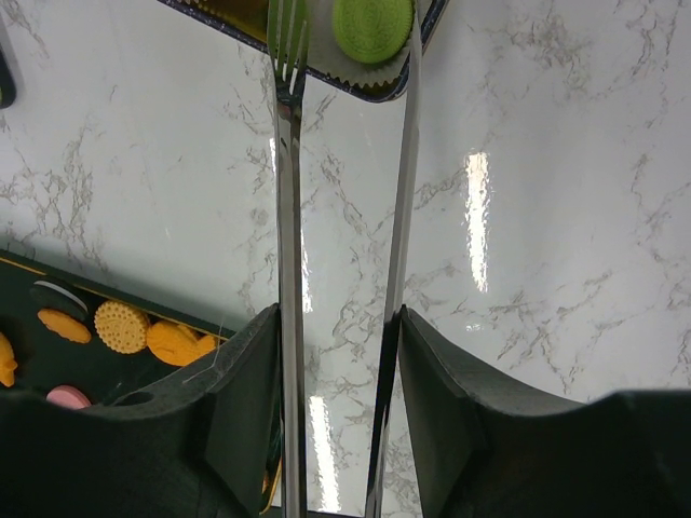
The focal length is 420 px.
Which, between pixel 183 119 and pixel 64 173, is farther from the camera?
pixel 64 173

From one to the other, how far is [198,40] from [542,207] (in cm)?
23.6

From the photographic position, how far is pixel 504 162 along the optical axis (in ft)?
0.819

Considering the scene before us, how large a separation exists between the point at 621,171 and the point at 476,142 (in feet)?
0.271

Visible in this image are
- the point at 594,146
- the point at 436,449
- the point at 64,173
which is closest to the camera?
the point at 436,449

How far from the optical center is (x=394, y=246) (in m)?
0.282

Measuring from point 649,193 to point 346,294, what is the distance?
19.5 centimetres

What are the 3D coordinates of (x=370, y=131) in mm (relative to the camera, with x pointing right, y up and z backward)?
(17, 79, -259)

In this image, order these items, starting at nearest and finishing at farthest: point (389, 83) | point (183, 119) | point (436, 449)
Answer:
1. point (436, 449)
2. point (389, 83)
3. point (183, 119)

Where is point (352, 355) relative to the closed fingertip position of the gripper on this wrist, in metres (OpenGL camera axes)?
(0.009, -0.051, -0.170)

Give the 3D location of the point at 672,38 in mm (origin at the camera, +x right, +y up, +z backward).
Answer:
(167, 113, -213)

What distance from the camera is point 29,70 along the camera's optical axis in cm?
29.1

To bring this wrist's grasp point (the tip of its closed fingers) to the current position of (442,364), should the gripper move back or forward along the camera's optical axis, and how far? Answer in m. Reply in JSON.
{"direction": "back", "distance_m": 0.056}

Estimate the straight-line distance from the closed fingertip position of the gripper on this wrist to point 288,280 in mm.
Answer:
22

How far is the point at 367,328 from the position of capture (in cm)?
30.8

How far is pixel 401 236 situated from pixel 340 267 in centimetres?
4.8

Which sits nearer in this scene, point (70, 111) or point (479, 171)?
point (479, 171)

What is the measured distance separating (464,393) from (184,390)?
0.170ft

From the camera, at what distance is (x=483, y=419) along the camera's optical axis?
0.060 metres

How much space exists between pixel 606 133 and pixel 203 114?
9.61 inches

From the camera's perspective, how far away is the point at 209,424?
0.069 metres

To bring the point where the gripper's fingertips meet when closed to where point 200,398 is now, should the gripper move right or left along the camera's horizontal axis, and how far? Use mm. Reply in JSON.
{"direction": "left", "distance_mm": 23}

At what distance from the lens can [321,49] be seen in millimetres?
233

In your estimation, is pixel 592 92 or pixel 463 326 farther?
pixel 463 326

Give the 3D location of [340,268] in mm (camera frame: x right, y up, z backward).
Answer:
(-2, -6, -295)

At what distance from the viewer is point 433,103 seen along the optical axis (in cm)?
24.6

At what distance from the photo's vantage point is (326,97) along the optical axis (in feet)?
0.845
